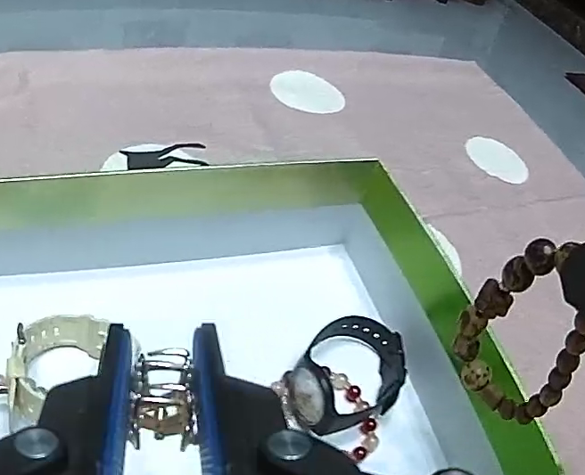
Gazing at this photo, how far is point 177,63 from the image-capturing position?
0.475 metres

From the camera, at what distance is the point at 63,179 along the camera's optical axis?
9.62 inches

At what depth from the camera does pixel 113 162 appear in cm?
36.9

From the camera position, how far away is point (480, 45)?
79.02 inches

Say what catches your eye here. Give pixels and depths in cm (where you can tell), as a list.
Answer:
- cream watch (39, 357): 25.0 cm
- black watch (369, 357): 31.1 cm
- silver metal watch (164, 406): 11.3 cm
- red bead bracelet (365, 429)

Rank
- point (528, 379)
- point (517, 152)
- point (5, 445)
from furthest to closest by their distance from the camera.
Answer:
1. point (517, 152)
2. point (528, 379)
3. point (5, 445)

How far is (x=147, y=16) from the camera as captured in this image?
1.500 m

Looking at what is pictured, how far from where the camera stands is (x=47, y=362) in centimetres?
25.1

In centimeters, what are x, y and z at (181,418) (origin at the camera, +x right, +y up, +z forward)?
(-2.3, -4.0, 11.4)

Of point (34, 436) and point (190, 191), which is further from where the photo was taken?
point (190, 191)

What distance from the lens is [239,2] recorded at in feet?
5.625

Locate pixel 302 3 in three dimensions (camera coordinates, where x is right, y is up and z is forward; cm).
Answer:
(6.5, 82.3, 182.8)

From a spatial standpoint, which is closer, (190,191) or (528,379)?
(190,191)

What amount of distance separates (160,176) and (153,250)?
2.14 inches

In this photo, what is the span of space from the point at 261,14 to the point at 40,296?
5.222ft

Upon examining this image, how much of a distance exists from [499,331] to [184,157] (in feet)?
0.845

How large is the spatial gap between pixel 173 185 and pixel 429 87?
15.39 inches

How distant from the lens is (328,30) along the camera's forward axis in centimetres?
170.9
